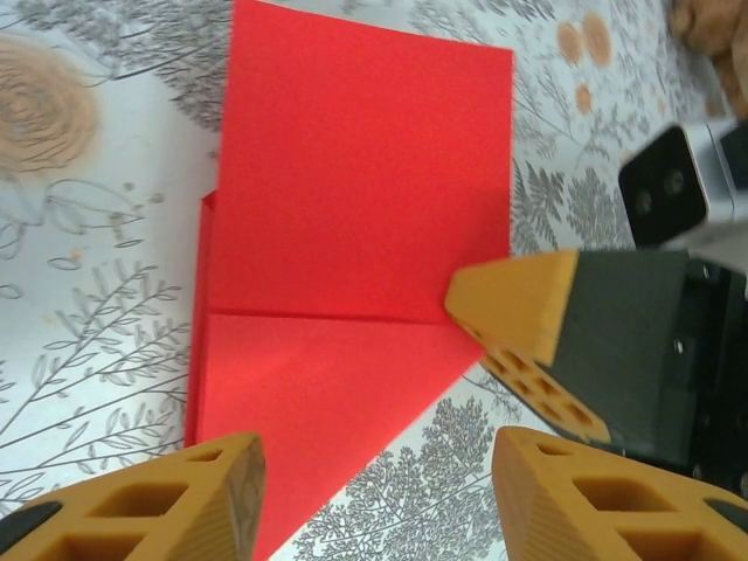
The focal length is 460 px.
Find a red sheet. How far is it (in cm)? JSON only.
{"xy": [365, 181], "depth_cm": 15.0}
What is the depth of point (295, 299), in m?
0.14
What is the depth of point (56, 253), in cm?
13.7
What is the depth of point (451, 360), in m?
0.15
